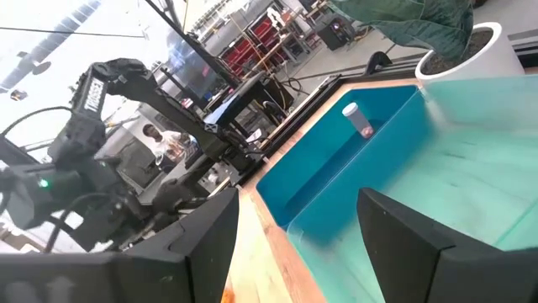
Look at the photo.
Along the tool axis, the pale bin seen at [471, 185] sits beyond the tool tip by 14.8 cm.
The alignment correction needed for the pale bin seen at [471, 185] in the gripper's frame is 19.0 cm to the right and 6.9 cm down.
